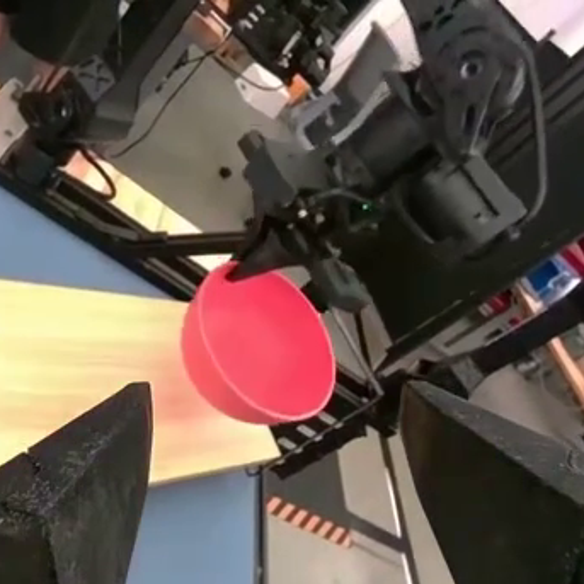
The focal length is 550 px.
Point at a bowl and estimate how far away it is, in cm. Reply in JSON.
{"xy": [261, 343], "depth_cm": 53.5}
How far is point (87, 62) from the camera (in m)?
0.551
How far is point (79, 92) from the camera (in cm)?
54.8
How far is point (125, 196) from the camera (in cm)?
75.5
